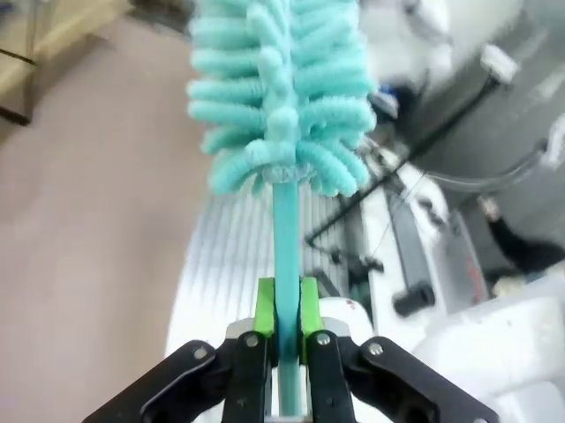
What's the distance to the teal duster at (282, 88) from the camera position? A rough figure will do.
Approximately 4 inches.

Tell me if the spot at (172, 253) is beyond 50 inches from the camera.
No

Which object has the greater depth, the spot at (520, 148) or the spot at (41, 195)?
The farther one is the spot at (520, 148).

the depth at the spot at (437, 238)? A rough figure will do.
45 inches.

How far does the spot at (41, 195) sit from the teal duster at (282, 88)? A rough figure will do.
Straight line: 22 inches.

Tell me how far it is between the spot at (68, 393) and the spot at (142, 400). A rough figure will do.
My estimate is 17 inches.

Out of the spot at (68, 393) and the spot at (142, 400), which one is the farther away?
Farther: the spot at (68, 393)

